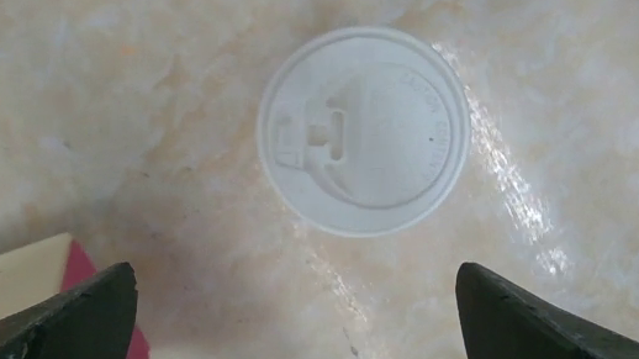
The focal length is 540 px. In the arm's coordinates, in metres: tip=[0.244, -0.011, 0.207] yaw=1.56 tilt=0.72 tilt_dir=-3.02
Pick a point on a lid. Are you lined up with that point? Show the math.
Lid: pixel (362, 131)
Spot straight below the gripper: (319, 220)
Error right in the image: about 0.017 m
Error up in the image: about 0.036 m
Image right, in the arm's axes = (cos(yaw), sin(yaw)) = (cos(1.56), sin(1.56)) = (0.011, 1.000)
Image up, in the arm's axes = (-sin(yaw), cos(yaw)) = (-1.000, 0.011)
Move = error right * image right + error up * image up = 0.017 * (0.011, 1.000) + 0.036 * (-1.000, 0.011) = (-0.036, 0.017) m
Target = tip + move = (0.244, -0.011) + (-0.036, 0.017) = (0.208, 0.006) m
Distance to move = sqrt((-0.036)^2 + 0.017^2) = 0.040 m
Lined up (within 0.02 m)? 0.040 >= 0.02, so no
